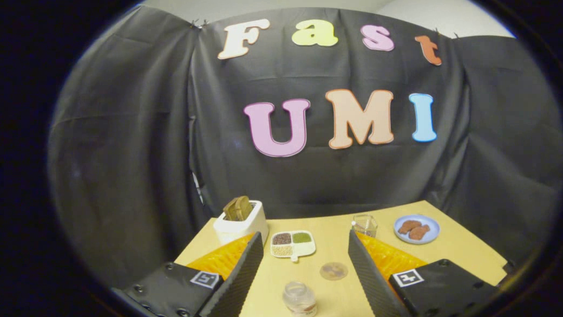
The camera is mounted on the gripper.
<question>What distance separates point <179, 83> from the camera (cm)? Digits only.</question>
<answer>77.9</answer>
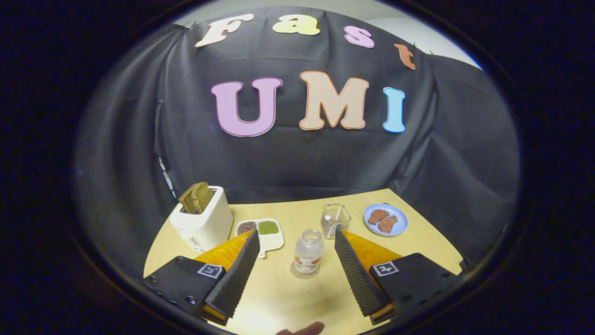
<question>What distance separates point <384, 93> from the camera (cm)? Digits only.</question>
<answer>62.3</answer>
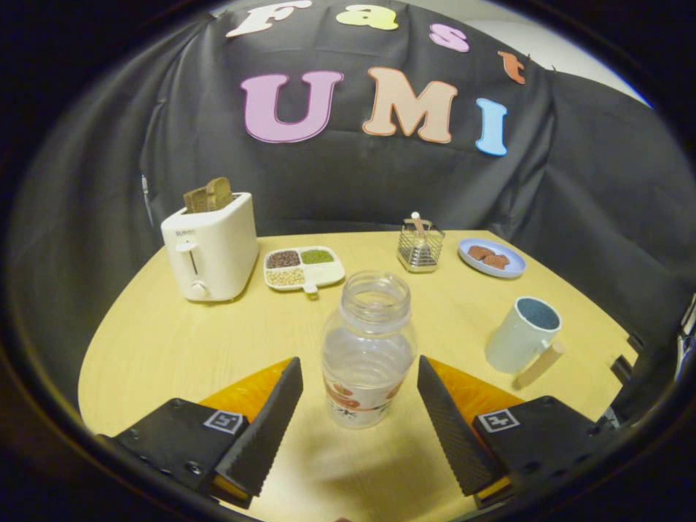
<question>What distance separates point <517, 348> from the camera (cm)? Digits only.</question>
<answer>23.2</answer>
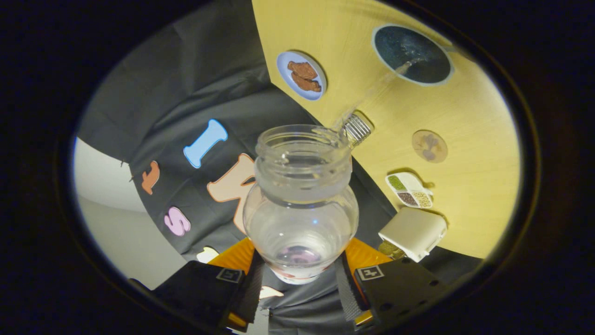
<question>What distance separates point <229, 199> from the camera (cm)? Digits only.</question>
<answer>67.4</answer>
